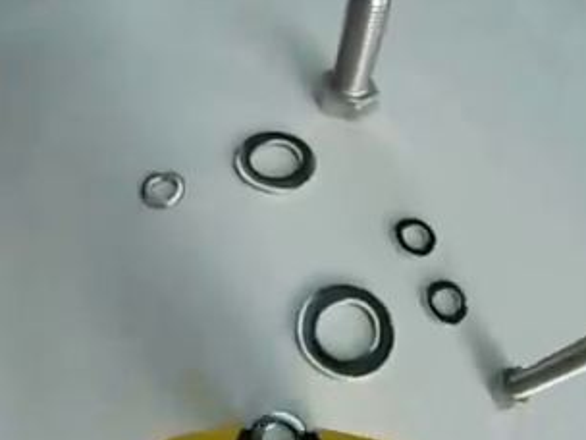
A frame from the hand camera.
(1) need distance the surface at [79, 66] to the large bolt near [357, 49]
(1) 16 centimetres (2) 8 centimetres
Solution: 1
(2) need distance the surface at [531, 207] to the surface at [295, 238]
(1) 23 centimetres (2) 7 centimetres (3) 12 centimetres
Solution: 3
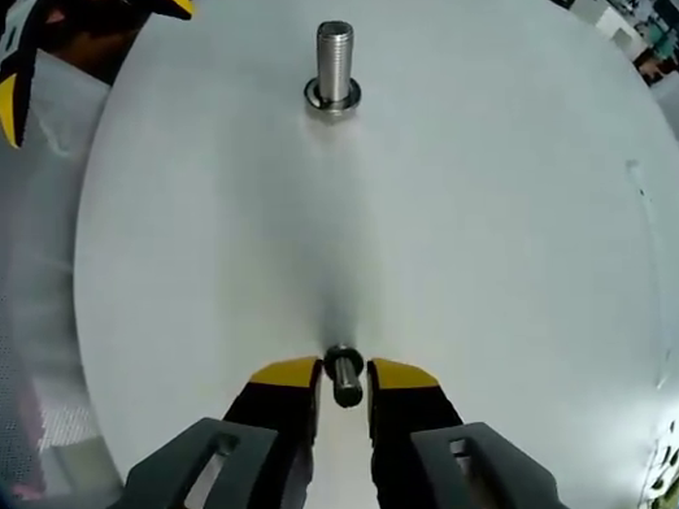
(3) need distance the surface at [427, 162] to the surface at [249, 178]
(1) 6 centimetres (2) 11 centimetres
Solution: 2
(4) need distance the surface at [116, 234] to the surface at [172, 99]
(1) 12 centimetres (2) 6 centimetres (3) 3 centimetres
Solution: 1
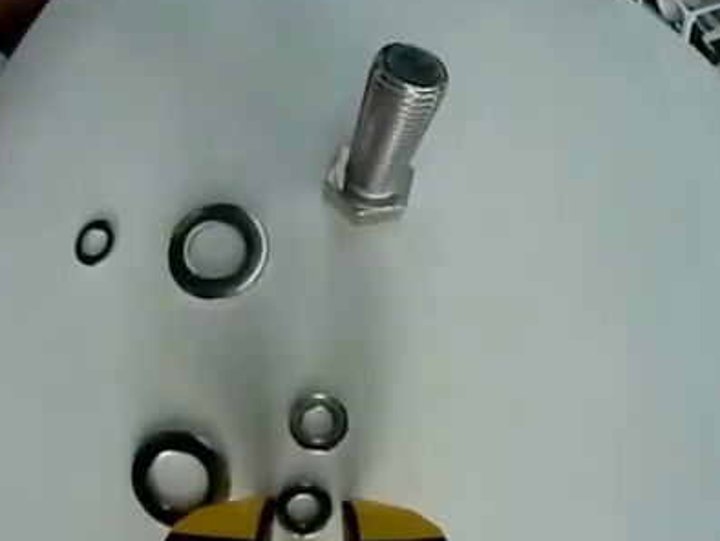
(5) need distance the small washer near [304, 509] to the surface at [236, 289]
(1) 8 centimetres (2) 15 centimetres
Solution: 1
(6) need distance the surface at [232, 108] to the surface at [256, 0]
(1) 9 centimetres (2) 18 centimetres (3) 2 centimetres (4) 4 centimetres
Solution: 1
